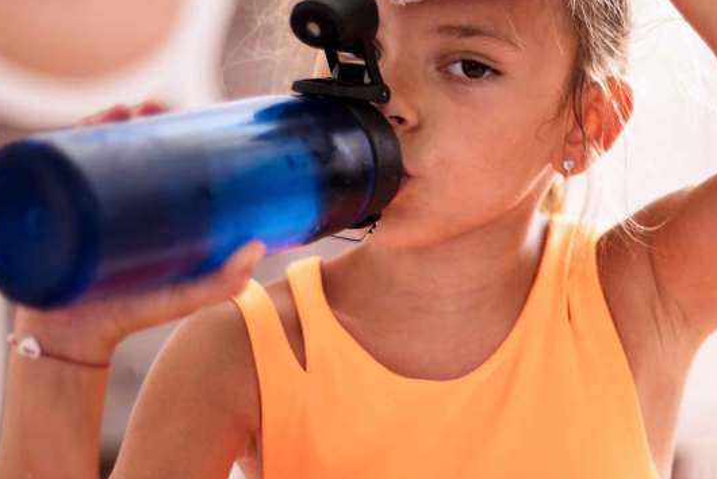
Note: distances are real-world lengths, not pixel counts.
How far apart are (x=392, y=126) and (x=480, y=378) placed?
6.4 inches

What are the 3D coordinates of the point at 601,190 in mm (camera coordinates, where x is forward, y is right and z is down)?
(957, 162, -33)

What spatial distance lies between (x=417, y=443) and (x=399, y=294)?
0.08 m

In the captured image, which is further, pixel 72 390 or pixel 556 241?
pixel 556 241

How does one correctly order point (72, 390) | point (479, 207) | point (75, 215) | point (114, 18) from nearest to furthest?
point (75, 215), point (72, 390), point (479, 207), point (114, 18)

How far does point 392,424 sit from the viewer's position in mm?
732

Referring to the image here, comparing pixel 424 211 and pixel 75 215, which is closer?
pixel 75 215

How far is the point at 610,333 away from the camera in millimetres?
757

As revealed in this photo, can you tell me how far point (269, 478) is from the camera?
745mm

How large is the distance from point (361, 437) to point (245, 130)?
230mm

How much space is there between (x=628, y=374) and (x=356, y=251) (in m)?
0.16

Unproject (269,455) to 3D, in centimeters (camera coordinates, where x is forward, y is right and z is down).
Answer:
(74, -4, 11)

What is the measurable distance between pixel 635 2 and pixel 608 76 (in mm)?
104

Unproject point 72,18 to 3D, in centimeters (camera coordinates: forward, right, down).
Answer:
(160, -31, -24)

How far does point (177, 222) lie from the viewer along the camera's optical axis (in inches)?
20.0

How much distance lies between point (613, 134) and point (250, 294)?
0.68 feet

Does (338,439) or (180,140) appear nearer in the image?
(180,140)

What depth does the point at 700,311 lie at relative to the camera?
76 cm

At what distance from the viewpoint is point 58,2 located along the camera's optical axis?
62.7 inches

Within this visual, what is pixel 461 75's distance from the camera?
67cm

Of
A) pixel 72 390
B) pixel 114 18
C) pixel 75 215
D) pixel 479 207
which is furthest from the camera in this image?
pixel 114 18

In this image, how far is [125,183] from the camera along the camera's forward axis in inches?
19.3

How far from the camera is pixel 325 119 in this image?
60 centimetres
